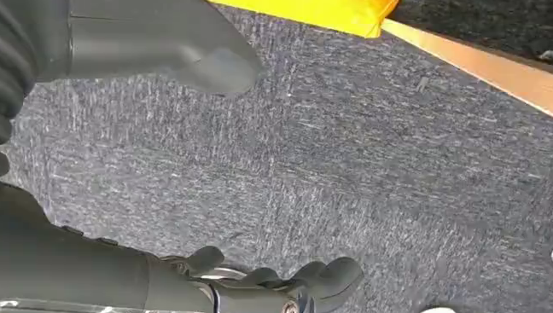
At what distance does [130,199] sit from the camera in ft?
2.839

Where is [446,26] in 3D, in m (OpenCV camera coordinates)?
(0.284, -0.218, 0.637)

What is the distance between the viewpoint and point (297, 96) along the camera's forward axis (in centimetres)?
71.8

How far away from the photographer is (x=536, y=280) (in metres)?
0.820

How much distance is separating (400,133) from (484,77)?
1.618 feet

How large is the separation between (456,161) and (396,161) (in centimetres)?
11.3

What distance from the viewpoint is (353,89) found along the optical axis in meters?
0.701

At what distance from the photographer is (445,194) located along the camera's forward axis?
768mm

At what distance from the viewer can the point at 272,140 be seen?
76.2 cm

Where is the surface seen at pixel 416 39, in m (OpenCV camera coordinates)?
(0.152, -0.128, 0.416)

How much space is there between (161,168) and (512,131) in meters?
0.708

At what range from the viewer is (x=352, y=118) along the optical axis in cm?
72.4

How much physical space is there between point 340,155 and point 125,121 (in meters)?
0.456

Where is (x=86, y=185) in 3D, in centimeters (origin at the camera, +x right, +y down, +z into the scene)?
(-45.4, 6.9, 86.1)

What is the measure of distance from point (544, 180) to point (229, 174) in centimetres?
62.5

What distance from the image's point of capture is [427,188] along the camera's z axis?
2.512 ft

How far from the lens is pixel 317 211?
0.821 m

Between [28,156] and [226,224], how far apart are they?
0.495 metres
